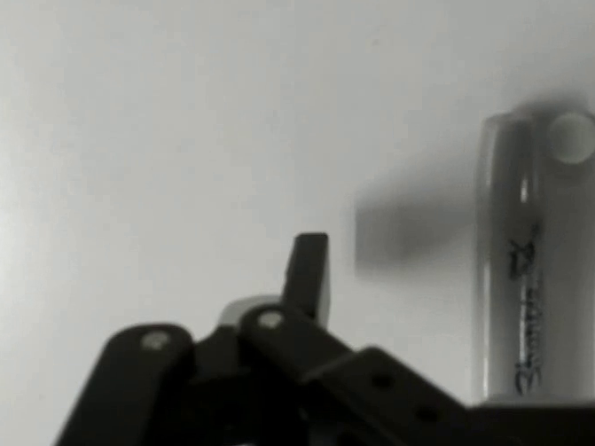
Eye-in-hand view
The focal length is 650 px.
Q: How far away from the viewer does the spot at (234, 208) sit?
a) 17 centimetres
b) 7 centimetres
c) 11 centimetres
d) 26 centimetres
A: a)
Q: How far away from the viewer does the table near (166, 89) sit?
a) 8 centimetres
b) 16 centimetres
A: b)
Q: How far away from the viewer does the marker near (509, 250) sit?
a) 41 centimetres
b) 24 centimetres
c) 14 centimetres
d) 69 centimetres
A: c)
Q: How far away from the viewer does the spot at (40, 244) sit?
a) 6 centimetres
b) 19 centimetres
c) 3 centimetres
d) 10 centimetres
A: b)
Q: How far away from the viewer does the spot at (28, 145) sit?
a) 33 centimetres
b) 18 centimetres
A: b)
